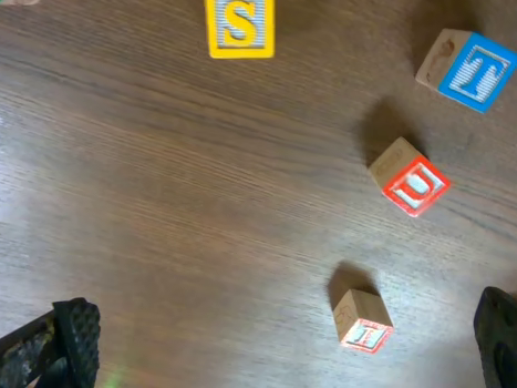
Could you tell me whether the cube at x=468, y=67 would fit into a gap 2.6 centimeters wide?
Answer: No
